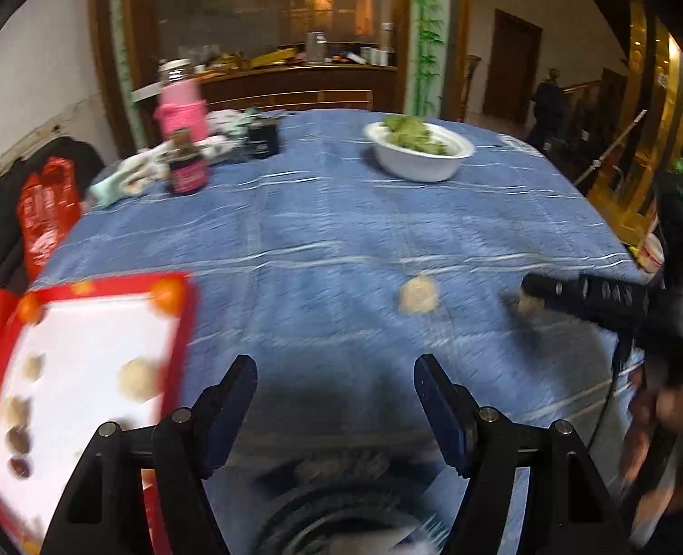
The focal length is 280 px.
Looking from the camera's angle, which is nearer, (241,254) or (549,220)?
(241,254)

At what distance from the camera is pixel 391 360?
179 millimetres

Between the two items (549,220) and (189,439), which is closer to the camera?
(189,439)

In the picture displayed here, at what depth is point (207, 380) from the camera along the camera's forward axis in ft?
0.53

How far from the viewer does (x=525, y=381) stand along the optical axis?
16.4cm

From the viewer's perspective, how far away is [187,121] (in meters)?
0.36

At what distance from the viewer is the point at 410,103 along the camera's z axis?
111.4cm

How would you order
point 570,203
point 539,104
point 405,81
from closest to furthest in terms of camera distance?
point 570,203, point 405,81, point 539,104

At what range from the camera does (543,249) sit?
265 mm

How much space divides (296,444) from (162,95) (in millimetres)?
514

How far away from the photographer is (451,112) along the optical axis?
1045 mm

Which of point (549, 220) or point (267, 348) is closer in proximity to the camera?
point (267, 348)

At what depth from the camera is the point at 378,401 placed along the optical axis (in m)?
0.16

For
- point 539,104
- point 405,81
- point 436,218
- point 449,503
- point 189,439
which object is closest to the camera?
point 189,439

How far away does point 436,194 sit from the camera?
1.075 feet

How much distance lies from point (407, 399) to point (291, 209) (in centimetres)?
21.7

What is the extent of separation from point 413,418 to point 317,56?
1.24 m

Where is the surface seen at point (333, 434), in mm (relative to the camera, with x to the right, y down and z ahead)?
(-4, 92, 146)

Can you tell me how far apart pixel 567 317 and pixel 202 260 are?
351 mm

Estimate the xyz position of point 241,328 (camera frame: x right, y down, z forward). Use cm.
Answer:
(-7.2, 3.6, 18.9)

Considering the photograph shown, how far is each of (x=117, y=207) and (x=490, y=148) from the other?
2.176 ft

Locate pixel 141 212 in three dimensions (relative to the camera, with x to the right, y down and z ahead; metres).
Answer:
(-0.267, -0.089, 0.300)

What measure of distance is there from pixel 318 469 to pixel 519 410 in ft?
0.45
